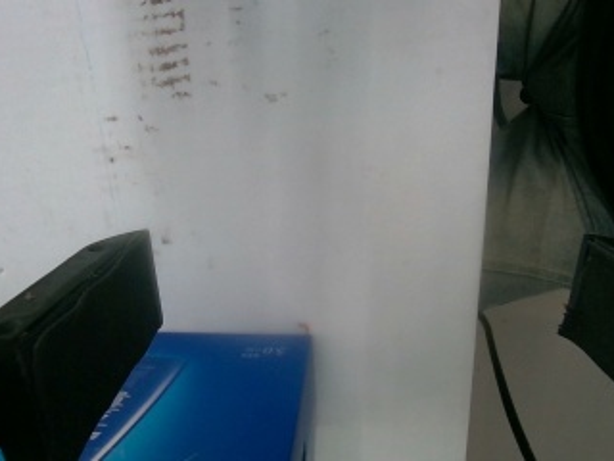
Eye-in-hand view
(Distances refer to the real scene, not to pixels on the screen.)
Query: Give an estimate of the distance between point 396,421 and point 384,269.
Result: 5.8 inches
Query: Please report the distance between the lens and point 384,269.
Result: 13.3 inches
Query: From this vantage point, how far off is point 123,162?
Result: 13.1 inches
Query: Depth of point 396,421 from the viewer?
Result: 14.7 inches
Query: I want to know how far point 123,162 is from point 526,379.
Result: 44.5 inches
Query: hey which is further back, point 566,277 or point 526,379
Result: point 526,379
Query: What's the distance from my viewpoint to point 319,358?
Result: 14.3 inches
